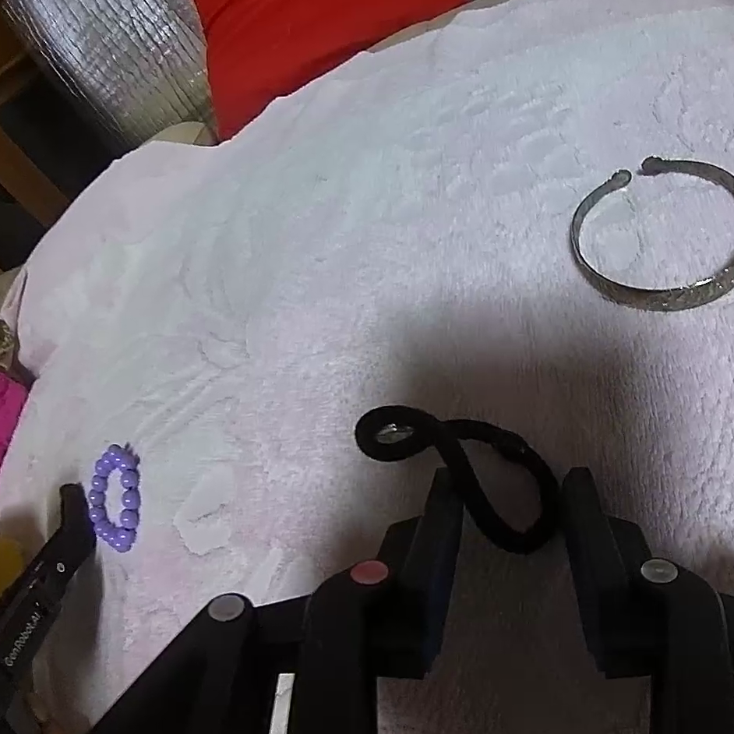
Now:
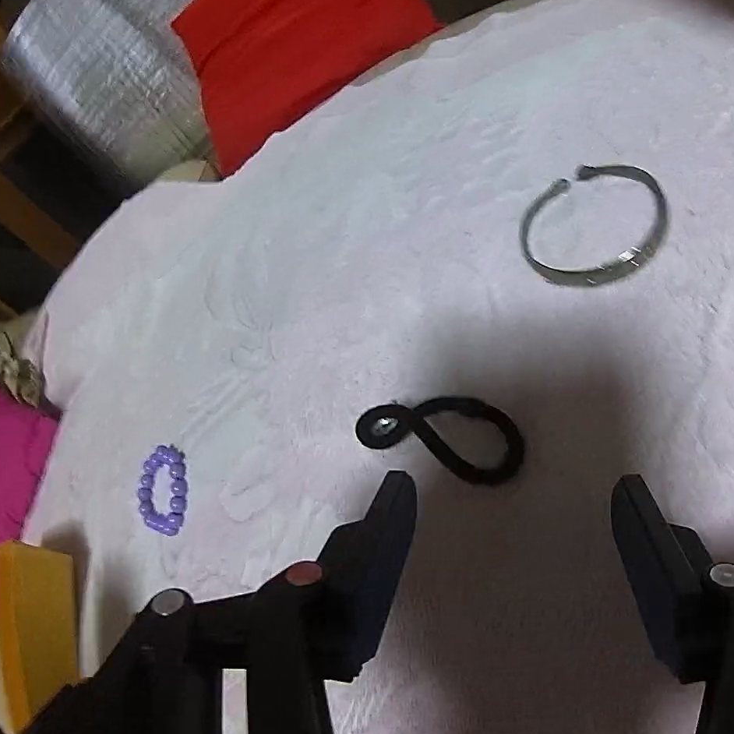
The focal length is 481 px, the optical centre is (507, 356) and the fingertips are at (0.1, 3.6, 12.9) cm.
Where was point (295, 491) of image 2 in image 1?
[261, 532]
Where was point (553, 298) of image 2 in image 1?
[611, 320]
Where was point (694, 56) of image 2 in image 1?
out of view
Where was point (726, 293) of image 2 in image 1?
out of view
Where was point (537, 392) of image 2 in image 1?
[585, 438]
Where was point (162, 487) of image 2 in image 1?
[114, 494]
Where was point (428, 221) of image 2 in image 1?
[450, 206]
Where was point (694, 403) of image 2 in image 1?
out of view
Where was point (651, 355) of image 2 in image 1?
out of view
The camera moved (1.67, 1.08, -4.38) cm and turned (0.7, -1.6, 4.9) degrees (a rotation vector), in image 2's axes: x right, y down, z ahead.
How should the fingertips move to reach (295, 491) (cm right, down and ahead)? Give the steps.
In image 1: (261, 532)
Lens distortion: too large to triangulate
Depth by eye: about 18.9 cm
Right of the camera: about -9.2 cm
Down from the camera: about 5.9 cm
Offset = (right, down, depth) - fingertips = (-9.2, 5.9, 18.9) - (0.1, 3.6, 12.9) = (-9.3, 2.3, 6.0) cm
Between the fingers? no
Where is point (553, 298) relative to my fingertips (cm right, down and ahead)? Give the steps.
In image 1: (611, 320)
Lens distortion: small
Corrected for the turn = (611, 320) rotated by (-0.7, 1.6, -4.9) degrees = (622, 316)
Disparity in x = 622 - 553 = 69 px
Pixels from centre = 622 - 507 = 115 px
Depth = (focal length * move right - pixels from centre * move ahead) / disparity = (481 * 1.67 - 115 * (-4.38)) / 69 = (803.27 - (-503.7)) / 69 = 1306.97 / 69 = 18.9 cm
Right of the camera = (x - centre x) * depth / focal length = (553 - 507) * 18.9 / 481 = 1.8 cm
Down from the camera = (y - centre y) * depth / focal length = (298 - 356) * 18.9 / 481 = -2.3 cm
Offset = (right, down, depth) - fingertips = (1.8, -2.3, 18.9) - (0.1, 3.6, 12.9) = (1.7, -5.9, 6.0) cm
Between the fingers? no
